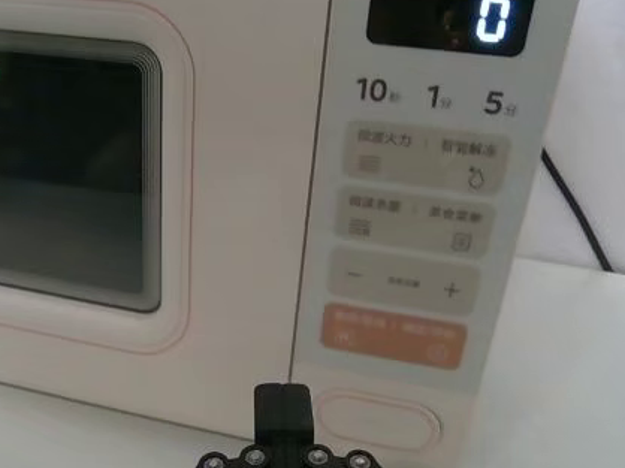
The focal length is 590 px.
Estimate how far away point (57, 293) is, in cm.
29.1
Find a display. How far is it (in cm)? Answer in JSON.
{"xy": [450, 15], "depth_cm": 19.8}
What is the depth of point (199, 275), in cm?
26.1
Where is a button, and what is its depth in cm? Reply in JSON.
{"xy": [377, 422], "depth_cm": 26.4}
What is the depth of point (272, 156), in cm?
23.1
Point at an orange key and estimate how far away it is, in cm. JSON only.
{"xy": [395, 334], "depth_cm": 24.6}
